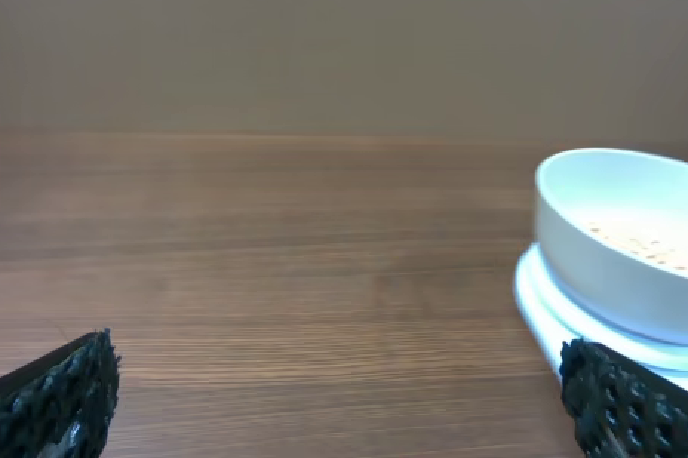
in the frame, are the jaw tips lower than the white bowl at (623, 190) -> yes
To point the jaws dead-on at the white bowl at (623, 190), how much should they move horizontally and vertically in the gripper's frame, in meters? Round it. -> right: 0.22 and down: 0.10
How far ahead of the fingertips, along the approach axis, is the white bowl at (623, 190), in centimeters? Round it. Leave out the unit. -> 28
